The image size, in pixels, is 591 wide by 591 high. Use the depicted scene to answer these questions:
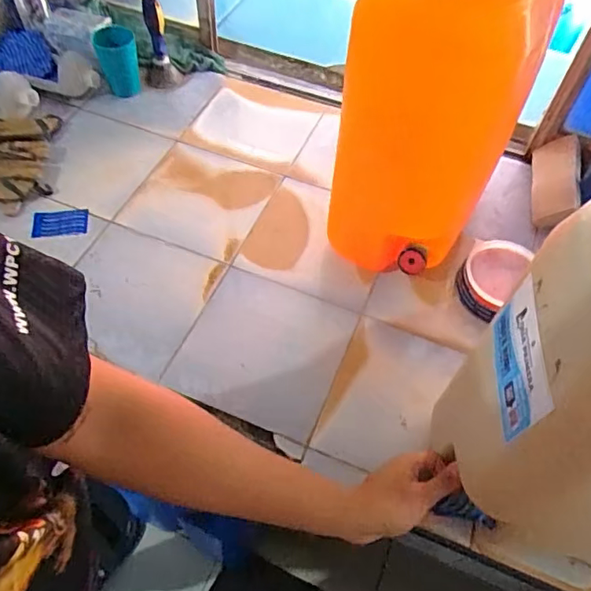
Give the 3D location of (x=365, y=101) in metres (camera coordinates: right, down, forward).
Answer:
(0.083, -0.232, 0.633)

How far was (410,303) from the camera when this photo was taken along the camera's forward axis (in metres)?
0.764

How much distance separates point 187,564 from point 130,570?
15.7 centimetres

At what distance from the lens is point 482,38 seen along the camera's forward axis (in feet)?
1.617

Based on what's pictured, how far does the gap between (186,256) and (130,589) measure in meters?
1.113

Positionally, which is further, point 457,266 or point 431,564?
point 431,564

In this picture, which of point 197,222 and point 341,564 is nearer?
point 197,222

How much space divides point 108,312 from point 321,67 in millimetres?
682

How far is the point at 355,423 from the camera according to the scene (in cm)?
67.0

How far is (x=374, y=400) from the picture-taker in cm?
68.3

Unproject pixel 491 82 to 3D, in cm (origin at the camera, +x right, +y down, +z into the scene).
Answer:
(20.0, -21.8, 54.0)

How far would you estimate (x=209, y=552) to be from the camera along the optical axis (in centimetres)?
151.4

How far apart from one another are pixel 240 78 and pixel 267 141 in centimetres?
23.7

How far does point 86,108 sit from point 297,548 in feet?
4.192

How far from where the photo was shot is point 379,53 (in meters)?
0.560

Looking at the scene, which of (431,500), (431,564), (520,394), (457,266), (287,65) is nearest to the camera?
(520,394)

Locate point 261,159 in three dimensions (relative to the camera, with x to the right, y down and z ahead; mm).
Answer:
(-61, -242, 945)

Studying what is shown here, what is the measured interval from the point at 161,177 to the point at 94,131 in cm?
17.5

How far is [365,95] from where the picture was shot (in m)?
0.626

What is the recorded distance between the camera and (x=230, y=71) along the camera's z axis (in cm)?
113.5

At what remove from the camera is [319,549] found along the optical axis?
1.525 m

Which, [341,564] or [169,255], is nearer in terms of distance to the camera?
[169,255]

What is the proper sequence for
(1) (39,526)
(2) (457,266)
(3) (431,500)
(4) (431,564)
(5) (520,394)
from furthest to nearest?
(4) (431,564), (2) (457,266), (3) (431,500), (5) (520,394), (1) (39,526)
